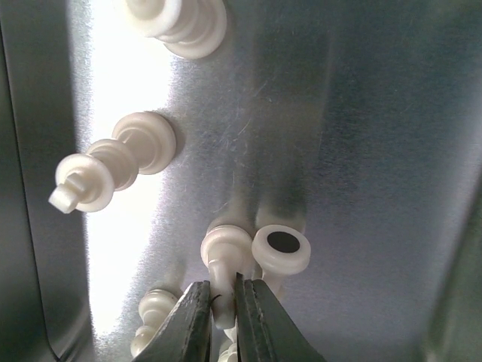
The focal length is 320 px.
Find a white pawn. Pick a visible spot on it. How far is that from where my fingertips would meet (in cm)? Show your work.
Where the fingertips would meet: at (230, 299), depth ≈ 9.5 cm
White pawn: at (281, 246), depth ≈ 9.8 cm
Ahead = object depth − fingertip depth = 9.8 − 9.5 = 0.3 cm
Right of the fingertips ≈ 1.6 cm
Down from the fingertips ≈ -1.5 cm
Total distance = √(ahead² + right² + down²) = √(0.3² + 1.6² + (-1.5)²) = 2.2 cm
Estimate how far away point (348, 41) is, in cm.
8.5
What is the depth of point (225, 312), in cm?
8.4
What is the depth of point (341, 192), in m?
0.099
